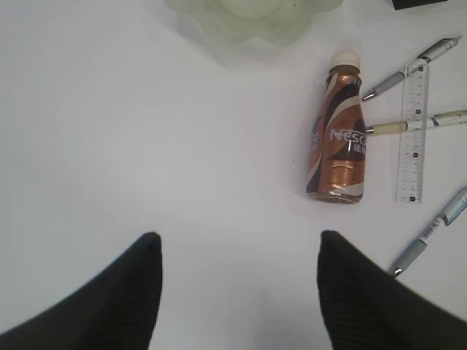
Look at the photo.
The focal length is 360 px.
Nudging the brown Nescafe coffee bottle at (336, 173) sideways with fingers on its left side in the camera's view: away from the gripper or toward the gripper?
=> Away from the gripper.
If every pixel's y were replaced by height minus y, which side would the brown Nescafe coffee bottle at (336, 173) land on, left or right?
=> Right.
